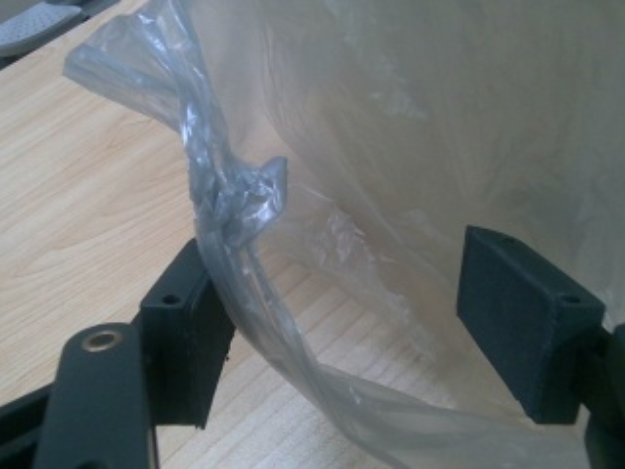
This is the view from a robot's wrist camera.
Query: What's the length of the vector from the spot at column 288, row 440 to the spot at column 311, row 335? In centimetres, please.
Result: 3.8 centimetres.
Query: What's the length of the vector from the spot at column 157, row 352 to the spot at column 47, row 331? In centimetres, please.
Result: 15.8 centimetres.
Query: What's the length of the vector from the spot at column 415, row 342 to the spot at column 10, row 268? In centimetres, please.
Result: 20.9 centimetres.
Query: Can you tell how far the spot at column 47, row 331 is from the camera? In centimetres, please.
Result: 19.3 centimetres.
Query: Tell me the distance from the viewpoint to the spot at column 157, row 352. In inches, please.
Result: 2.8 inches.
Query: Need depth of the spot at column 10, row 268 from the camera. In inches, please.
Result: 8.7 inches.
